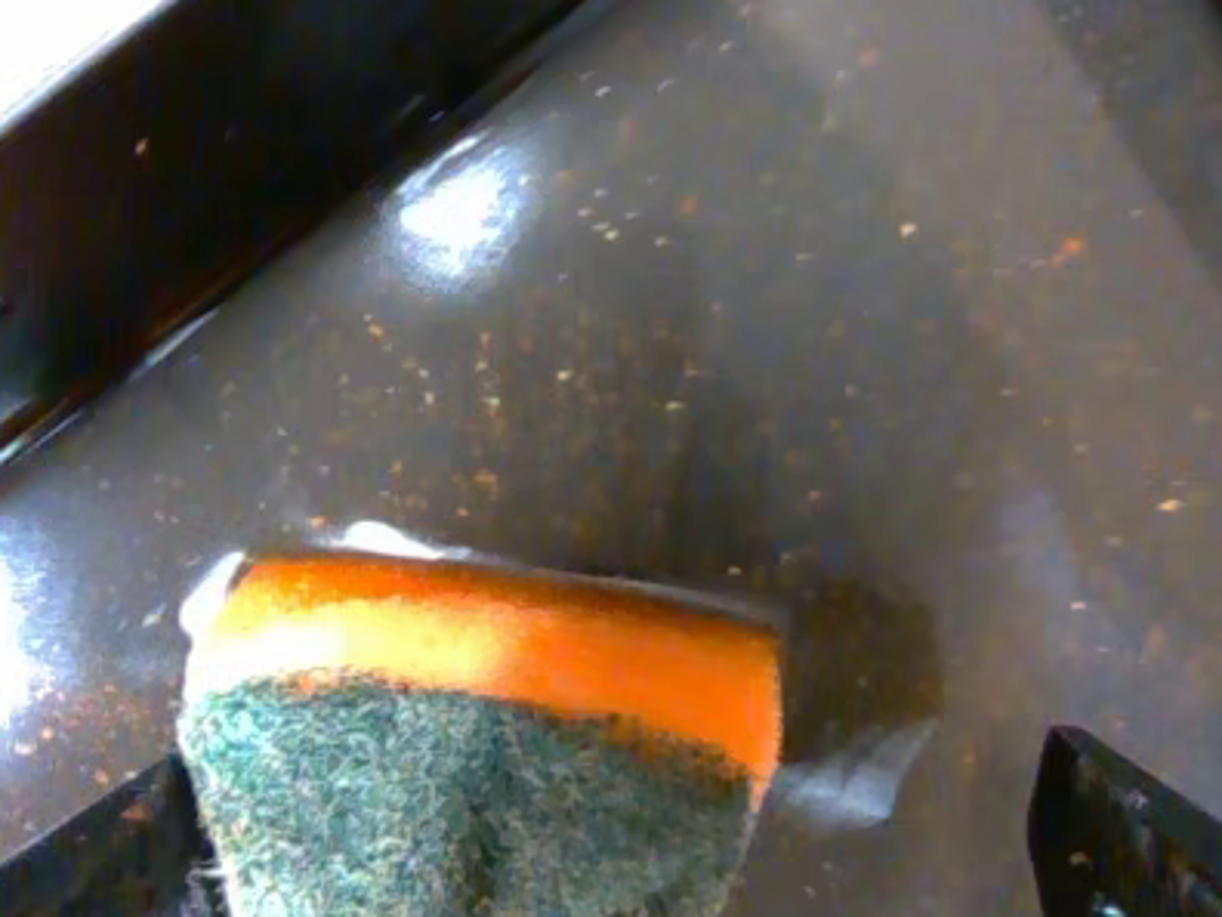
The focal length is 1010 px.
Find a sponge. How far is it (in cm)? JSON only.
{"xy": [479, 736], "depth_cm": 8.5}
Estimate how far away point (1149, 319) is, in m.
0.116
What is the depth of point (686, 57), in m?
0.109
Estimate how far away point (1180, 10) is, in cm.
11.2
